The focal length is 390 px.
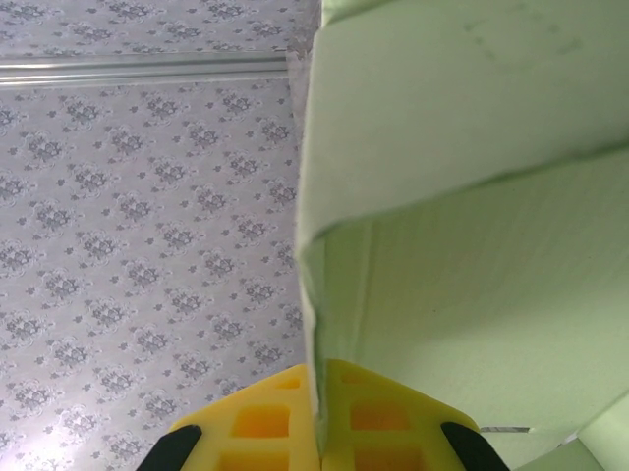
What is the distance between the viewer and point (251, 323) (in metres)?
0.691

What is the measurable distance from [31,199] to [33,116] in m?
0.139

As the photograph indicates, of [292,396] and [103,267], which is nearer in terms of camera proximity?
[292,396]

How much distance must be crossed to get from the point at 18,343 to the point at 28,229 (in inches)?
7.36

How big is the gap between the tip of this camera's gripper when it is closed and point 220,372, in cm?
64.4

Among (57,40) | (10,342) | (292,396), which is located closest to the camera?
(292,396)

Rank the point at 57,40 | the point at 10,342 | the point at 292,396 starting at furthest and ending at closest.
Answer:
the point at 10,342 > the point at 57,40 > the point at 292,396

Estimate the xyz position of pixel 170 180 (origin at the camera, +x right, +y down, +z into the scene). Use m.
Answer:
(-0.255, -0.098, 0.672)

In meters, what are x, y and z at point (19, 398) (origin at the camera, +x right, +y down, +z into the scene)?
(-0.478, 0.263, 0.613)

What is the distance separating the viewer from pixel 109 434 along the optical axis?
25.14 inches

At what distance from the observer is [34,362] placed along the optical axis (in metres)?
0.619

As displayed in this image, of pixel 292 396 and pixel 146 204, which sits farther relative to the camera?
pixel 146 204

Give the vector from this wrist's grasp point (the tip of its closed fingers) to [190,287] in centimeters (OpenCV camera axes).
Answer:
(-22.2, 5.4, 58.0)

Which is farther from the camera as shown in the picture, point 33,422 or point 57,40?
point 33,422

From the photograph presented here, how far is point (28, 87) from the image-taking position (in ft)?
2.059

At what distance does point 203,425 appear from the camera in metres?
0.064

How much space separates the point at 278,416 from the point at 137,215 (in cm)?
66.4

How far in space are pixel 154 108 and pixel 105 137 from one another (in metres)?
0.097

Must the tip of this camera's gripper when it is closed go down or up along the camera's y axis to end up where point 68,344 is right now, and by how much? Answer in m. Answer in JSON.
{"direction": "down", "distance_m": 0.146}

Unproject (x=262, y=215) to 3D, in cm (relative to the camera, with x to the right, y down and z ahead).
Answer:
(-9.6, -3.8, 70.1)

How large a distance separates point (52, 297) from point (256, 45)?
0.544 meters

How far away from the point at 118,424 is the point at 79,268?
0.892ft

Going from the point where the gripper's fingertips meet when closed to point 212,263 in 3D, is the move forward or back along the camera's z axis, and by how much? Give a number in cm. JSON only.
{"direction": "forward", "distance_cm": 58.8}

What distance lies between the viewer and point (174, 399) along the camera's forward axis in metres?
0.662

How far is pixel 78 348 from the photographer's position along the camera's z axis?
2.077ft

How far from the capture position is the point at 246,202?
69.6 centimetres

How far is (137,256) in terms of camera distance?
657 mm
